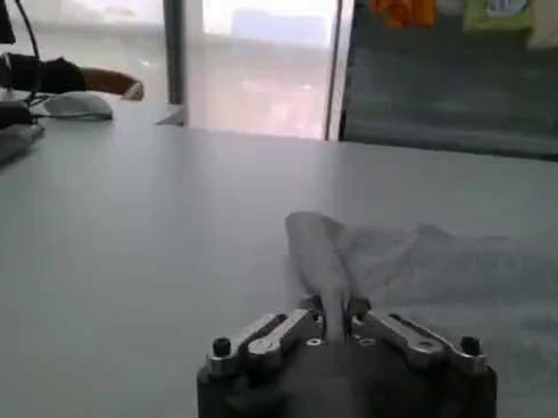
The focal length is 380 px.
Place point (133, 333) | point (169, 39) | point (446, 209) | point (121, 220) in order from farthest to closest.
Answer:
point (169, 39)
point (446, 209)
point (121, 220)
point (133, 333)

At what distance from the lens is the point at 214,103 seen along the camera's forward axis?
5.767ft

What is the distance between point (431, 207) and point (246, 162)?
0.765ft

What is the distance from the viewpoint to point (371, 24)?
53.18 inches

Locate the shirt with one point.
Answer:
(492, 284)

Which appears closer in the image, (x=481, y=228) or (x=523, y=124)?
(x=481, y=228)

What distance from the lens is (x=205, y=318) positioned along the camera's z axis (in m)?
0.215

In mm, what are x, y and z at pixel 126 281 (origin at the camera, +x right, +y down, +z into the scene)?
(-96, 46, 245)

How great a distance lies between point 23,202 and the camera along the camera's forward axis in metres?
0.343

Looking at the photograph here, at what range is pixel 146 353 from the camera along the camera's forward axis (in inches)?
7.48

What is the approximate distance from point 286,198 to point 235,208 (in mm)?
57

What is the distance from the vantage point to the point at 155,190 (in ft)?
1.263

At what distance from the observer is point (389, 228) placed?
32.3 centimetres

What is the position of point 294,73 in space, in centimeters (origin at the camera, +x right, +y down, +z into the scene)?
(7.4, -59.8, 165.8)

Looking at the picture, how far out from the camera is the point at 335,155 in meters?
0.548

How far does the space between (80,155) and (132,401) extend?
38.8 cm

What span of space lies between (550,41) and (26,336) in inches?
51.57

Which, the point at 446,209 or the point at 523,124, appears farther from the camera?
the point at 523,124
